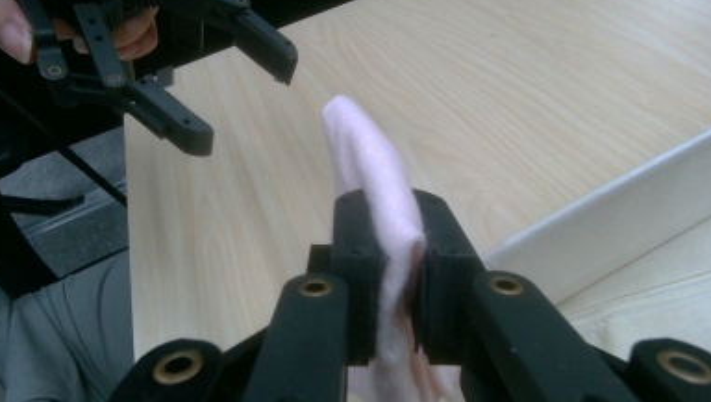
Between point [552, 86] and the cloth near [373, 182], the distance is 32.1 cm.
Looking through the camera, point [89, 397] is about 31.7 cm away.
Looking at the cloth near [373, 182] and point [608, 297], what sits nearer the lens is the cloth near [373, 182].
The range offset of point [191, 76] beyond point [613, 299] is 24.5 cm.
